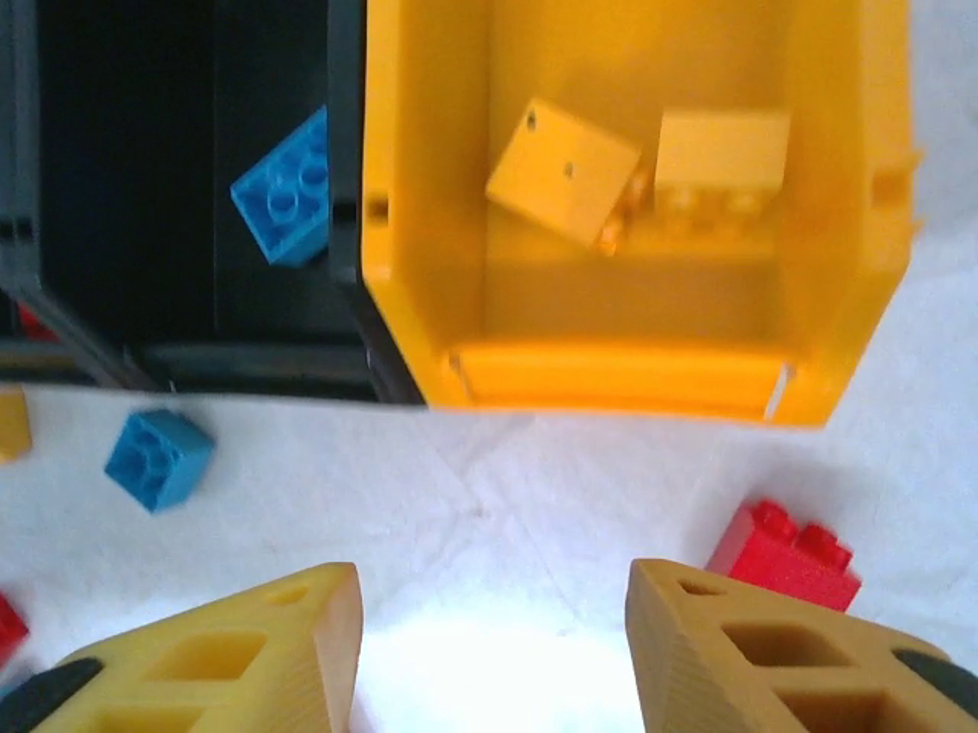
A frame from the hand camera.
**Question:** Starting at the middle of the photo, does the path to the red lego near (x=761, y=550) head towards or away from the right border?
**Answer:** towards

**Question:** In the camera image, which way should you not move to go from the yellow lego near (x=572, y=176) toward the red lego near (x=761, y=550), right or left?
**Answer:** left

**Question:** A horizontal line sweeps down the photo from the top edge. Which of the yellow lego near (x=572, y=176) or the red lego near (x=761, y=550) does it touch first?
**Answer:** the yellow lego

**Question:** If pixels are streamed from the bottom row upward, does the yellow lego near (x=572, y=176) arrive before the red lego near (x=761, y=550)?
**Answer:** no

